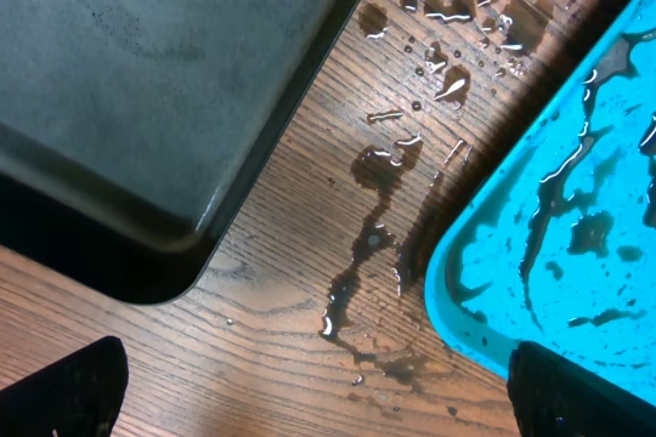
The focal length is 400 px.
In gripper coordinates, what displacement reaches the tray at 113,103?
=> Left: 8.3 cm, up: 4.4 cm and forward: 9.4 cm.
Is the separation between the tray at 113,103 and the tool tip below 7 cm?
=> No.
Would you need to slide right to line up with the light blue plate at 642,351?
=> Yes.
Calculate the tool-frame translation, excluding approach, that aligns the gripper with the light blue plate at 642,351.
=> Right: 17.9 cm and down: 8.8 cm.
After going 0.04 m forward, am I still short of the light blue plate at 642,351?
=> Yes.
